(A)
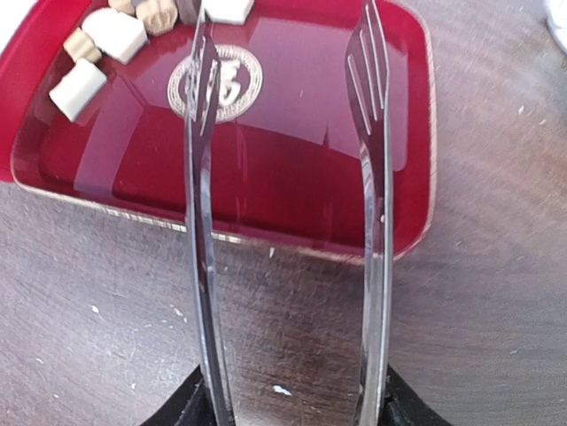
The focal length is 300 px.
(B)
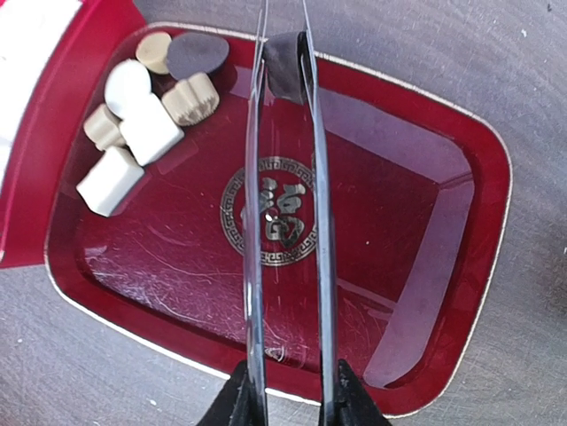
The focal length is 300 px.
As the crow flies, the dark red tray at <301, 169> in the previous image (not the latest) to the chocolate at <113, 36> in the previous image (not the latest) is 146 mm.
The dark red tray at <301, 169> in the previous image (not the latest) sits 147 mm from the camera.
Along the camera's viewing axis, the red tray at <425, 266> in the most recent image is 151 mm out.
